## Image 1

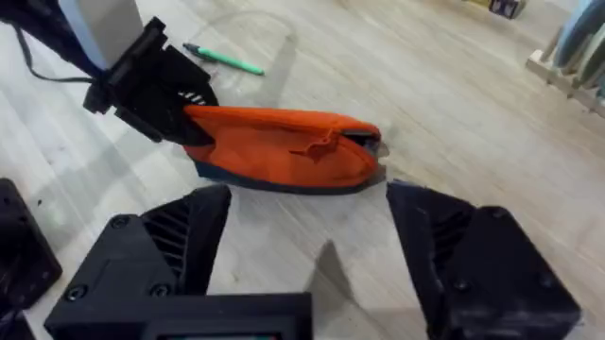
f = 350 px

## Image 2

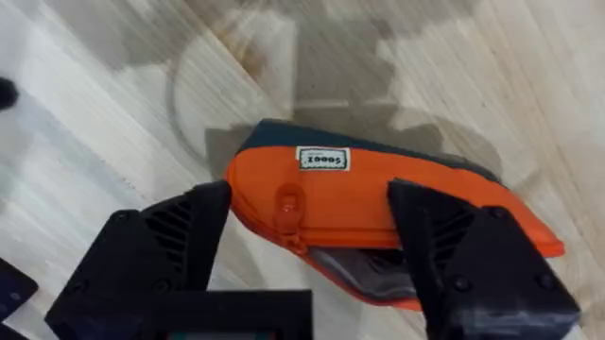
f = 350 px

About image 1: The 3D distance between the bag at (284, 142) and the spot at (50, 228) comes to 376 millimeters.
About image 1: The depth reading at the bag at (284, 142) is 356 millimeters.
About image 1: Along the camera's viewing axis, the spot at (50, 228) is 482 millimeters out.
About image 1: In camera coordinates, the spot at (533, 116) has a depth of 373 millimeters.
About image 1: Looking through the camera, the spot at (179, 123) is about 361 millimeters away.
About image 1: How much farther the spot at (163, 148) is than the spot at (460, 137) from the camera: 94 millimeters.
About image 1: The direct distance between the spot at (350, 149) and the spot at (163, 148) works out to 281 millimeters.
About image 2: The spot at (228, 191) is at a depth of 199 millimeters.
